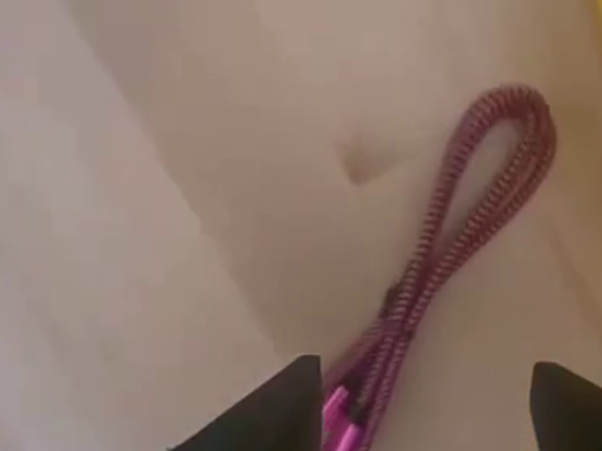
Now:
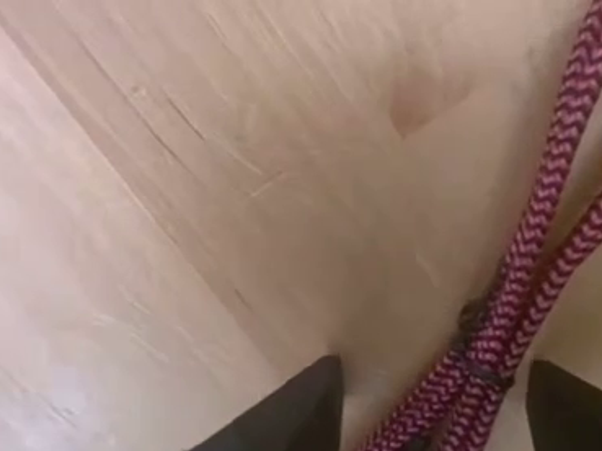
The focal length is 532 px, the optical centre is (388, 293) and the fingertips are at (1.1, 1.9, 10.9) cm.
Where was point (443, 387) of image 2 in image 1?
[370, 340]
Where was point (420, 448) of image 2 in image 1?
[354, 380]
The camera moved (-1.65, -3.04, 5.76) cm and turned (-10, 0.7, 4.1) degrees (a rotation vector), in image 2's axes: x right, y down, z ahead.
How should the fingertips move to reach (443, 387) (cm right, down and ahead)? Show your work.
In image 1: (370, 340)
Lens distortion: small
Without the rotation = (370, 340) rotated by (10, -0.7, -4.1) degrees = (364, 248)
Disparity in y = 248 − 387 = -139 px
Pixels from centre = 248 − 293 = -45 px
Depth = (focal length × move down − pixels from centre × move ahead) / disparity = (532 × (-3.04) − (-45) × 5.76) / (-139) = (-1617.28 − (-259.2)) / (-139) = -1358.08 / (-139) = 9.8 cm
Right of the camera = (x − centre x) × depth / focal length = (443 − 388) × 9.8 / 532 = 1.0 cm
Down from the camera = (y − centre y) × depth / focal length = (387 − 293) × 9.8 / 532 = 1.7 cm
Offset = (right, down, depth) − fingertips = (1.0, 1.7, 9.8) − (1.1, 1.9, 10.9) = (-0.1, -0.2, -1.1) cm
Between the fingers? yes
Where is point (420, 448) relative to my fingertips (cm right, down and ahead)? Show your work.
In image 1: (354, 380)
Lens distortion: small
Without the rotation = (354, 380) rotated by (10, -0.7, -4.1) degrees = (351, 289)
Disparity in y = 289 − 448 = -159 px
Pixels from centre = 289 − 293 = -4 px
Depth = (focal length × move down − pixels from centre × move ahead) / disparity = (532 × (-3.04) − (-4) × 5.76) / (-159) = (-1617.28 − (-23.04)) / (-159) = -1594.24 / (-159) = 10.0 cm
Right of the camera = (x − centre x) × depth / focal length = (420 − 388) × 10.0 / 532 = 0.6 cm
Down from the camera = (y − centre y) × depth / focal length = (448 − 293) × 10.0 / 532 = 2.9 cm
Offset = (right, down, depth) − fingertips = (0.6, 2.9, 10.0) − (1.1, 1.9, 10.9) = (-0.5, 1.0, -0.9) cm
Between the fingers? yes
